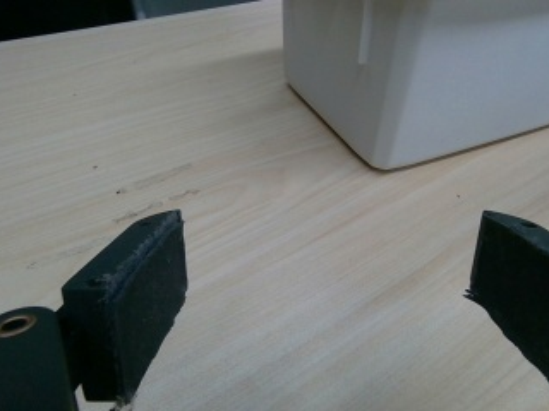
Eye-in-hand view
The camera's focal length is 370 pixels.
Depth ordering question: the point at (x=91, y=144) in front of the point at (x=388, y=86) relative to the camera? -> No.
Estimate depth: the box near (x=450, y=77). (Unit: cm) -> 20.7
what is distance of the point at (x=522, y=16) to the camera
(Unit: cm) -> 19.6
